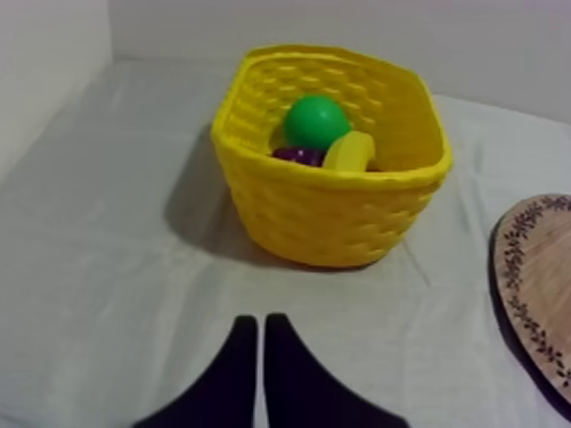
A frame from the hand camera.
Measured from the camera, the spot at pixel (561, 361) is 11.3 in away.
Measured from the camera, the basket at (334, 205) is 11.9 in away.
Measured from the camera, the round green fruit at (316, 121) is 17.7 in away.
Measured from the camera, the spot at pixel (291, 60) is 18.4 in away.
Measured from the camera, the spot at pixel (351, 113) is 19.2 in away.
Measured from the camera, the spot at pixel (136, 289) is 13.2 in away.
